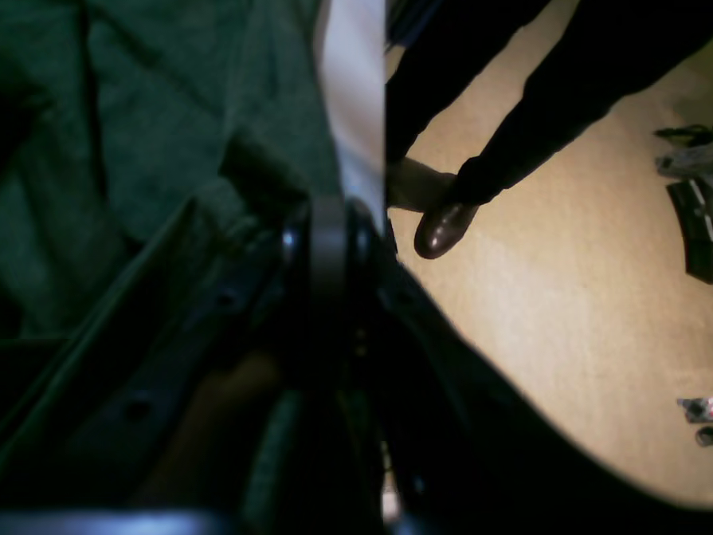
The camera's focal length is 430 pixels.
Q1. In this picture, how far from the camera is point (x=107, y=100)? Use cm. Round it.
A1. 19 cm

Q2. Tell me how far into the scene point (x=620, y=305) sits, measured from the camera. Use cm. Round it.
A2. 129 cm

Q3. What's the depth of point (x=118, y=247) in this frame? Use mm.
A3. 164 mm

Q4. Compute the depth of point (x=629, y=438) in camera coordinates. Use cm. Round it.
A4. 116 cm

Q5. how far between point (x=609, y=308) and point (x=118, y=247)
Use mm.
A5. 1379 mm

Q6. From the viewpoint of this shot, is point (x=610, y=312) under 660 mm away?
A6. nope

